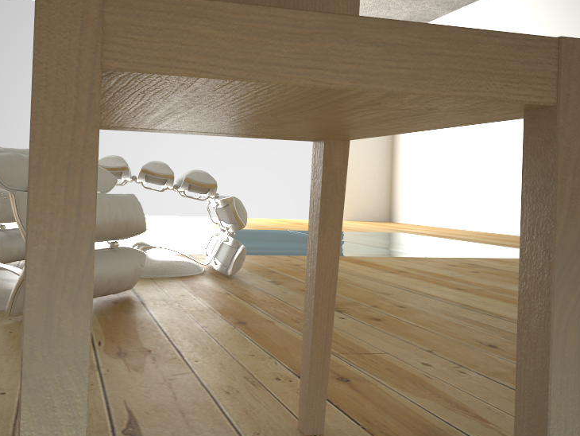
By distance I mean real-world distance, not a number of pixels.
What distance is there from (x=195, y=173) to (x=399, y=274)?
979mm

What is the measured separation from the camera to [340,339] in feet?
5.20

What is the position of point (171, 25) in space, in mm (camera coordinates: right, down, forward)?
(-73, -119, 427)

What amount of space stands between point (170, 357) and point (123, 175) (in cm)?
129

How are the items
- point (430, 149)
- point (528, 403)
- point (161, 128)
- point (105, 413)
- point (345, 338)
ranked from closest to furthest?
1. point (528, 403)
2. point (161, 128)
3. point (105, 413)
4. point (345, 338)
5. point (430, 149)

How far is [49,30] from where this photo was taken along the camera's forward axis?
40 cm

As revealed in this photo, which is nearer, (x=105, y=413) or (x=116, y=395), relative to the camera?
(x=105, y=413)

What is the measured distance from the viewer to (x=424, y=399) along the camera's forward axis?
115 cm

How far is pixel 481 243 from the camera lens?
533 centimetres

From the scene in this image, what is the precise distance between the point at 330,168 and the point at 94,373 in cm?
59

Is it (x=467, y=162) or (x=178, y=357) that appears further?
(x=467, y=162)

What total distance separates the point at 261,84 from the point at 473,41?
6.2 inches

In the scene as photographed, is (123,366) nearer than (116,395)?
No

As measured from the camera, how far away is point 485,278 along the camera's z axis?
9.78ft

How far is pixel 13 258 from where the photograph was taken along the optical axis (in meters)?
2.60

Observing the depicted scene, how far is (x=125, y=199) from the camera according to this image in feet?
6.47

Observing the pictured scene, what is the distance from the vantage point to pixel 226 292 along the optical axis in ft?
7.32

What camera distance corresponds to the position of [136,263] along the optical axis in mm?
2021

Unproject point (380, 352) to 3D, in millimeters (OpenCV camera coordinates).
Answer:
(184, 274, 1477)

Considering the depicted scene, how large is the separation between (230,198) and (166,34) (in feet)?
7.00

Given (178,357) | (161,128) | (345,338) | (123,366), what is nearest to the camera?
(161,128)

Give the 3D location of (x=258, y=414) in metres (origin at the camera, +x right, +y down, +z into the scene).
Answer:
(-0.05, 0.28, 1.03)

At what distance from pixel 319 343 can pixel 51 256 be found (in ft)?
1.87
